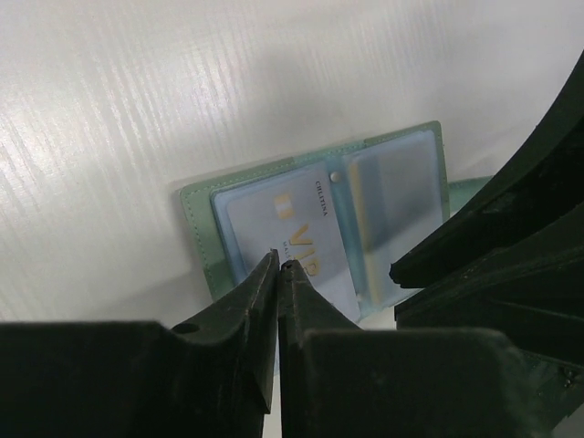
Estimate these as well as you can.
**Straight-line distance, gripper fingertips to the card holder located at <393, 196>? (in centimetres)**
Approx. 9.2 cm

